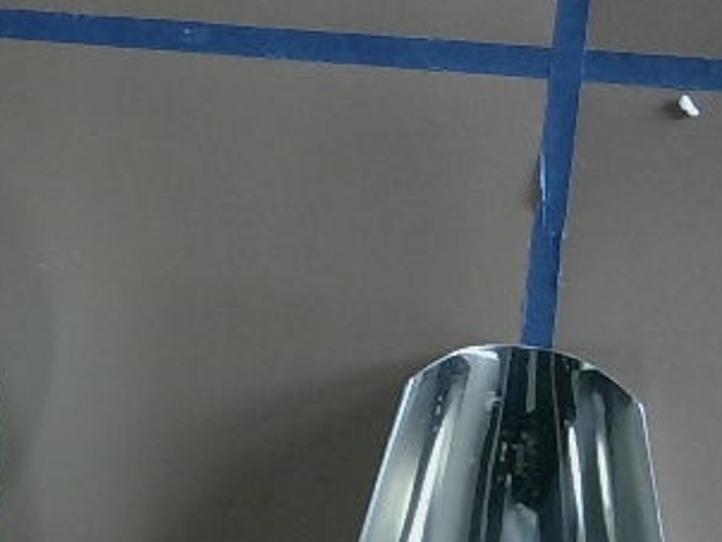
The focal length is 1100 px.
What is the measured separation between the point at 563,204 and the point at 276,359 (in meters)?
0.104

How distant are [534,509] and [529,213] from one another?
0.092m

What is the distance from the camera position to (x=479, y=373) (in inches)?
13.38

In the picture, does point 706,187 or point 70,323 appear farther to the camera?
point 70,323

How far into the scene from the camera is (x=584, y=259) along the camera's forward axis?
0.346 meters

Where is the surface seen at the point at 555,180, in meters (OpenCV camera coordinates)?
(0.062, -0.029, 0.348)

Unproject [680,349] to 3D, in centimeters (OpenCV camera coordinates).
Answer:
(9.9, 2.5, 34.1)

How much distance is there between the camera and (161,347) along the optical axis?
36.4cm

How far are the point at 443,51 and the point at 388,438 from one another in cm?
12.5

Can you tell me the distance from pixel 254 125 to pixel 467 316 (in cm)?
9.3

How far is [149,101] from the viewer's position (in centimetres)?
36.7

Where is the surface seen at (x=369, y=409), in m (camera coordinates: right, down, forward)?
(0.003, 0.044, 0.353)

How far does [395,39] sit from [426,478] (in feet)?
0.458

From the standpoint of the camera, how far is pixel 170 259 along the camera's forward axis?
0.364 metres

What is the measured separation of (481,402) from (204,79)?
0.454 ft

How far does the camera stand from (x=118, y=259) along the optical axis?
367 mm

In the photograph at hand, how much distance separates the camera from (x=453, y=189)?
352 millimetres

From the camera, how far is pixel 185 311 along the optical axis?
363 mm

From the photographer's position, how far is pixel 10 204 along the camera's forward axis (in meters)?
0.372

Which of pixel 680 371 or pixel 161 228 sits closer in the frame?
pixel 680 371

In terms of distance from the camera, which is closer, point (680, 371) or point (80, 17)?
point (680, 371)
